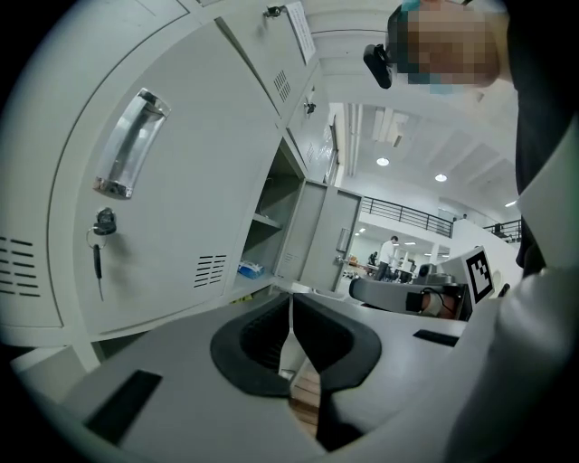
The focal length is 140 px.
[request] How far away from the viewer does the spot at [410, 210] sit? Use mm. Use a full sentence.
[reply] Seen from the camera, the spot at [410, 210] lies at a depth of 4865 mm.
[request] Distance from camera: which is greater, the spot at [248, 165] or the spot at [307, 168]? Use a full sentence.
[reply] When the spot at [248, 165] and the spot at [307, 168] are compared by camera distance, the farther is the spot at [307, 168].
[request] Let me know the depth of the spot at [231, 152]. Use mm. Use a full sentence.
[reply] From the viewpoint of this photo, the spot at [231, 152] is 199 mm away.
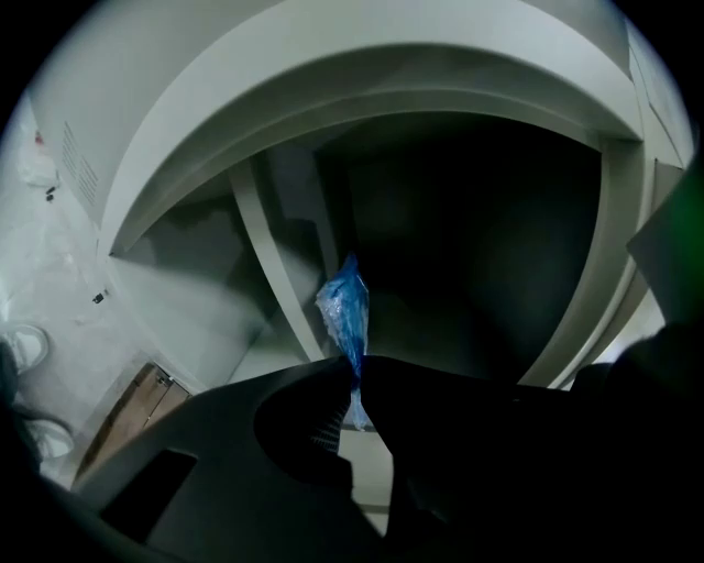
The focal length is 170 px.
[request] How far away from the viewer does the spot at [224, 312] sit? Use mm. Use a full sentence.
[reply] Seen from the camera, the spot at [224, 312] lies at a depth of 255 mm.
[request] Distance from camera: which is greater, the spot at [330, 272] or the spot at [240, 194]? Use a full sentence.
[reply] When the spot at [330, 272] and the spot at [240, 194] are compared by camera distance, the farther is the spot at [330, 272].
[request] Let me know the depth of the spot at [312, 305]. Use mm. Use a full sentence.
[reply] From the viewpoint of this photo, the spot at [312, 305] is 162 mm away.
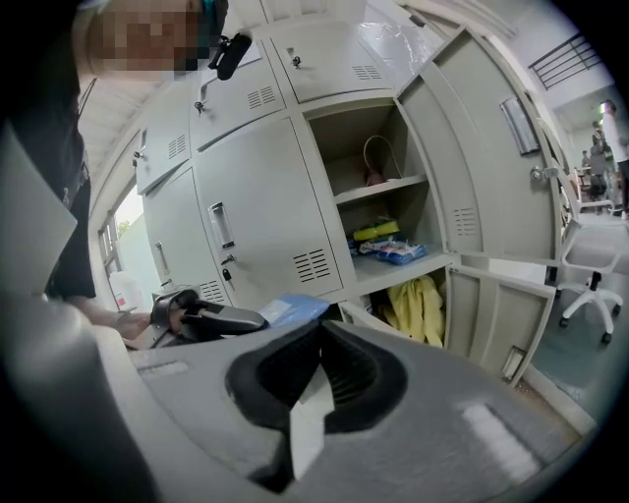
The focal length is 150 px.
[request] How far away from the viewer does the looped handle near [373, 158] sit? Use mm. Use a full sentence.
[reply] Seen from the camera, the looped handle near [373, 158] lies at a depth of 631 mm.
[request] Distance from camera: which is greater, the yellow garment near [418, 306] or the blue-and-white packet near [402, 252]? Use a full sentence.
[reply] When the yellow garment near [418, 306] and the blue-and-white packet near [402, 252] are compared by camera distance, the farther is the yellow garment.
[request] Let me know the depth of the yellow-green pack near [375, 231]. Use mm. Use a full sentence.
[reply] From the viewpoint of this photo, the yellow-green pack near [375, 231] is 558 mm away.
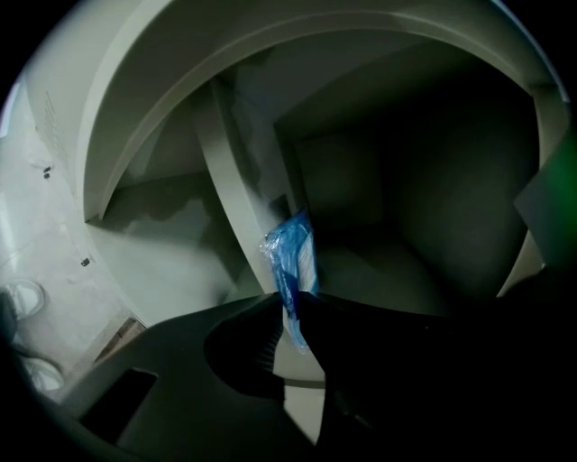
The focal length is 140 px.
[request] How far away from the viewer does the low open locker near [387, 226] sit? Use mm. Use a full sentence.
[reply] Seen from the camera, the low open locker near [387, 226] lies at a depth of 359 mm.
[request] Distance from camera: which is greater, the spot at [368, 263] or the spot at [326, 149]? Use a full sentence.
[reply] When the spot at [368, 263] and the spot at [326, 149] are compared by camera distance, the farther is the spot at [326, 149].
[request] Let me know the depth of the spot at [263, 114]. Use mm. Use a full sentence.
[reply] From the viewpoint of this photo, the spot at [263, 114] is 130 mm away.
